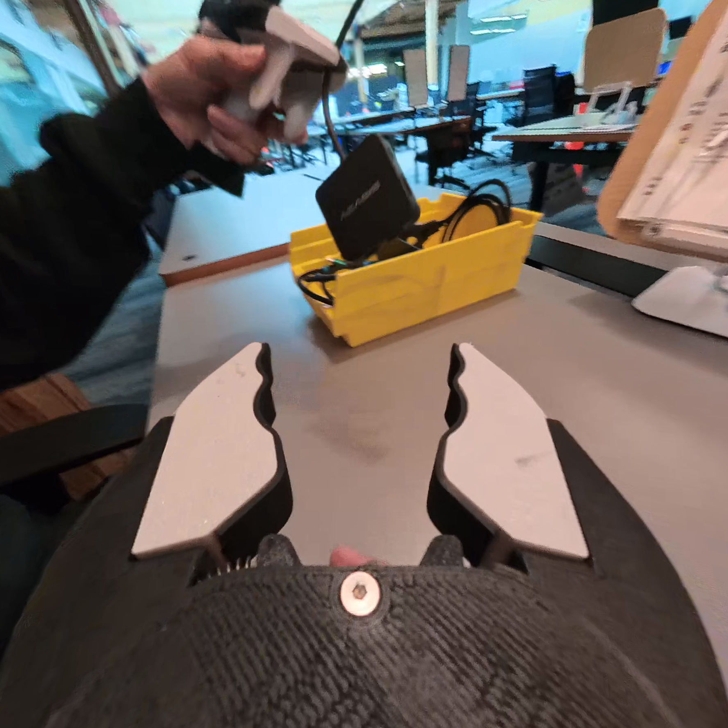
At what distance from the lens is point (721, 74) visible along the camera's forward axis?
302 millimetres

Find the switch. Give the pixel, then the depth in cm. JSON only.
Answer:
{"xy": [367, 203], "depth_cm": 22.5}

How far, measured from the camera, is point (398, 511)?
24.4cm

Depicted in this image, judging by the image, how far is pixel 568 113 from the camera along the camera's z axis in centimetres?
365.3

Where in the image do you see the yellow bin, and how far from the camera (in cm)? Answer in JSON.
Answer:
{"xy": [426, 286], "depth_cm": 40.6}

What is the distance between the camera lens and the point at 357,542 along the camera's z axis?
0.753ft

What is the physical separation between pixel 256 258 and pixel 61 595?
2.457 ft

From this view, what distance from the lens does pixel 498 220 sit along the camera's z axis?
458 mm

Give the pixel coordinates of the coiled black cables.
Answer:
[481,210]

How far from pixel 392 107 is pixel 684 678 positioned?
531.7 cm

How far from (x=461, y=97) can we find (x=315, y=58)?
3.244 meters

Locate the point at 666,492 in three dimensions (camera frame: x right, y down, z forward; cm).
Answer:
(21.0, 8.9, 23.1)

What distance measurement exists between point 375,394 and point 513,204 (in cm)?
363.1

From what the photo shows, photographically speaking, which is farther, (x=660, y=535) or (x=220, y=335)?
(x=220, y=335)

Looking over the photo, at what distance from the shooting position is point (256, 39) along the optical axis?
0.773ft

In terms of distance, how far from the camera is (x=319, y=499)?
0.259 m

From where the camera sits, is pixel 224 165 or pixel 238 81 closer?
pixel 238 81

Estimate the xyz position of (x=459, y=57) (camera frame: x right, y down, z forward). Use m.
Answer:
(0.717, -2.300, 2.482)

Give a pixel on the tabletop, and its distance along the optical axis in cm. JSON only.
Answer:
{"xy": [392, 397], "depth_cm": 33.9}

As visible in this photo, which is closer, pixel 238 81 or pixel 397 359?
pixel 238 81

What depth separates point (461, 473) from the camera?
2.90 inches
